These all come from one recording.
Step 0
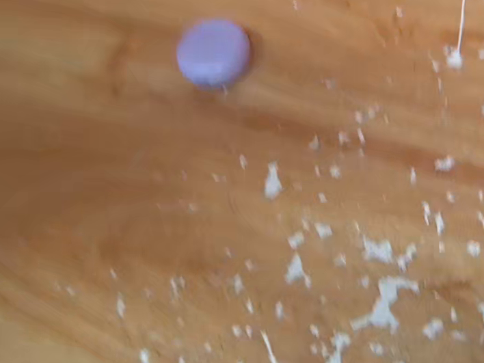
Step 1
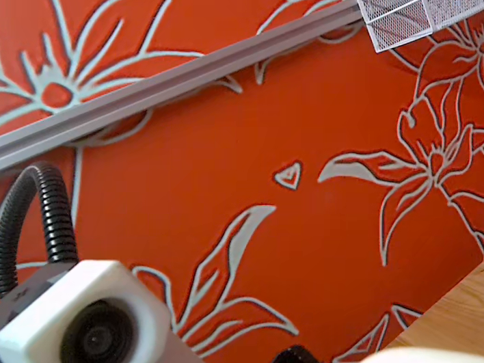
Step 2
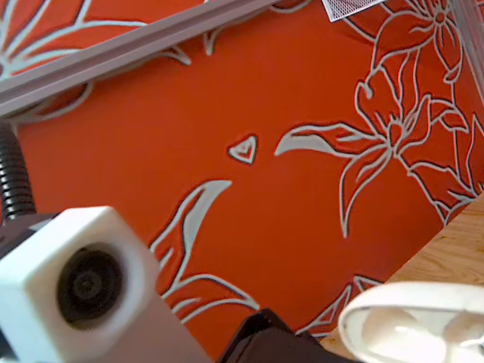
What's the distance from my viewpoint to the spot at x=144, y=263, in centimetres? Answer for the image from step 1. I'd estimate 61.0 cm.
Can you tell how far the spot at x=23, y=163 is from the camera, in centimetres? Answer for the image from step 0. Approximately 35.1 cm.
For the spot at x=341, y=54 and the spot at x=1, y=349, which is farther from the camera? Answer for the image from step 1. The spot at x=341, y=54 is further away.
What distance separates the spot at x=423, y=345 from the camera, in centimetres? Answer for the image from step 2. It's 11.3 cm away.
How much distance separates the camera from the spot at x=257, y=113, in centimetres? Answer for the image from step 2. Around 65.9 cm.
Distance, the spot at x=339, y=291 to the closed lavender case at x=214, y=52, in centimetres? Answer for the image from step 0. About 17.0 cm, straight-line.
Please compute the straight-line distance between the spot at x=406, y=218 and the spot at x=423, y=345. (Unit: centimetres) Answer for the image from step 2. Estimated: 68.1 cm.
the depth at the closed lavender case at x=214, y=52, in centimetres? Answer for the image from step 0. I'd estimate 31.9 cm.
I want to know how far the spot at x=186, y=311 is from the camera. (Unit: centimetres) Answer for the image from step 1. About 62.3 cm from the camera.
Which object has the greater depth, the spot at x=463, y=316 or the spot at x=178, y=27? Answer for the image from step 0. The spot at x=178, y=27 is the more distant one.
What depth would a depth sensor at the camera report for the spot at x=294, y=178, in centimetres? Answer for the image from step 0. It's about 27.6 cm away.
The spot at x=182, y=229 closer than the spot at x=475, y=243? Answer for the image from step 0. no
